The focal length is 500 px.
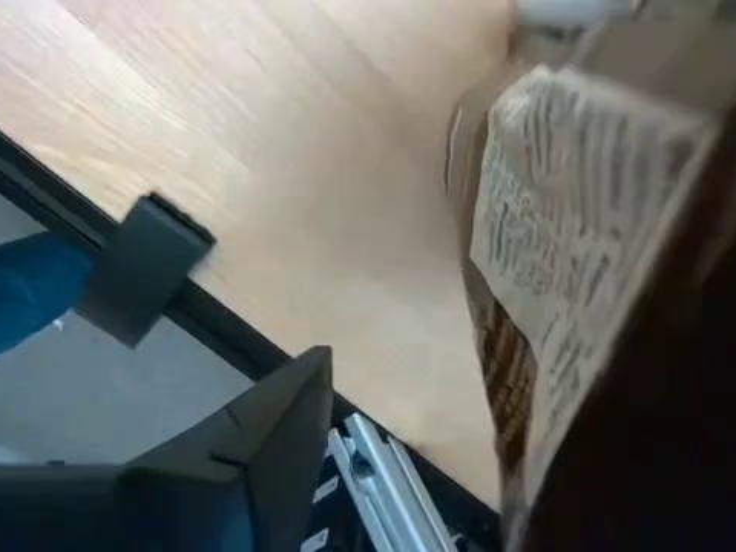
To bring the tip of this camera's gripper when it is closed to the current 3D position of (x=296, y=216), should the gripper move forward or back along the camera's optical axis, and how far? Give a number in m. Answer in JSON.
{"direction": "forward", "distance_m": 0.043}

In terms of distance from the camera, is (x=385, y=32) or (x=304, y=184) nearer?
(x=385, y=32)

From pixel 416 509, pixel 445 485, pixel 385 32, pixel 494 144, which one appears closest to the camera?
pixel 494 144

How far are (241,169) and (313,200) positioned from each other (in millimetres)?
23

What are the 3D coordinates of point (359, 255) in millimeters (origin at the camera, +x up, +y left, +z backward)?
(6, 3, -155)

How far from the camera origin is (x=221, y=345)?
0.587 ft

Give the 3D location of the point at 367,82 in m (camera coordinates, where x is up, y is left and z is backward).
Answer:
(0.051, 0.000, -0.131)

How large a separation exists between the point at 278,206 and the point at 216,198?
0.02 m

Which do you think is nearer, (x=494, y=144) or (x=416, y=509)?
(x=494, y=144)

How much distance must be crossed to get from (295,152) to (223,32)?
35 mm

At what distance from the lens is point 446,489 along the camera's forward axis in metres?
0.20

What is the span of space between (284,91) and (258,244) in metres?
0.05

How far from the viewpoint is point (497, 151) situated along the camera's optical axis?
103 millimetres

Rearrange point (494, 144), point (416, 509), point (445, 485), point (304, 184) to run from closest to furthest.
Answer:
1. point (494, 144)
2. point (304, 184)
3. point (416, 509)
4. point (445, 485)

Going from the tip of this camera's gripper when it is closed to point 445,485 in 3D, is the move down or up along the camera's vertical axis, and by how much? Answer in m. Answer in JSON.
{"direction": "down", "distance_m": 0.066}

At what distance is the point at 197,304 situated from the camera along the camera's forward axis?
0.17 metres

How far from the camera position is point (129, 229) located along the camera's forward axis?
0.16 m

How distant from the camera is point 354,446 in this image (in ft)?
0.62

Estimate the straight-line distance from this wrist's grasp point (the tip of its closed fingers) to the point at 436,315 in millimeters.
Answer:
55

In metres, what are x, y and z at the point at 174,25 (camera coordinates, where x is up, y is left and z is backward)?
(0.065, 0.051, -0.131)

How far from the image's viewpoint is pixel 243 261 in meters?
0.16

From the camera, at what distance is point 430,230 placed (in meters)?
0.15

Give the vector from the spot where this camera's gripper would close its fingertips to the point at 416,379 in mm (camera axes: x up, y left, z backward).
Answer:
(-18, -3, -68)

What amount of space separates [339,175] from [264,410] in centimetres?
8.6

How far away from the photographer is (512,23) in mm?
120

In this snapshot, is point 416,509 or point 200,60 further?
point 416,509
